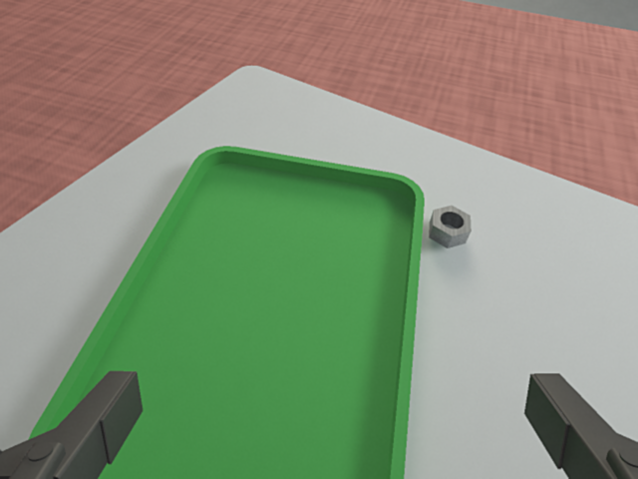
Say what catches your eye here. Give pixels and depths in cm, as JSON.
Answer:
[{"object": "nut", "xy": [451, 220], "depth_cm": 23.8}, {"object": "tray", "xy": [265, 324], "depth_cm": 19.5}]

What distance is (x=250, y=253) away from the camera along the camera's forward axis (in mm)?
219

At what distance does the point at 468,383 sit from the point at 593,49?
0.35 meters

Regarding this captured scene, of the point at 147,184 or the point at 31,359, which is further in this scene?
the point at 147,184

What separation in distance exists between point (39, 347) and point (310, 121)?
19.9 cm

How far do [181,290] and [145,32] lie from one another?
270 mm

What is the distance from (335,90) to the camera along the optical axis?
1.072 feet

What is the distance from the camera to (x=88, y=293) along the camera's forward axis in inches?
8.05

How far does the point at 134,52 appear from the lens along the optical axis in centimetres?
34.9

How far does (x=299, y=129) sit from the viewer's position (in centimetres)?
29.0

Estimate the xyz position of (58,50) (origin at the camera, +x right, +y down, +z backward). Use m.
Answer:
(-0.203, -0.147, -0.347)

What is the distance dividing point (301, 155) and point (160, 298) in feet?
0.40

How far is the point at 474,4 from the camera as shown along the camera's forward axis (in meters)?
0.43

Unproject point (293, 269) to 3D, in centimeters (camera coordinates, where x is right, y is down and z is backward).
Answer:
(-1.2, 1.5, -21.4)

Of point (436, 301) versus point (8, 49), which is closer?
point (436, 301)

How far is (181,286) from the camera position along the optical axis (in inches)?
8.08

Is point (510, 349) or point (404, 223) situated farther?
point (404, 223)

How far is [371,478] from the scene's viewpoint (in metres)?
0.16
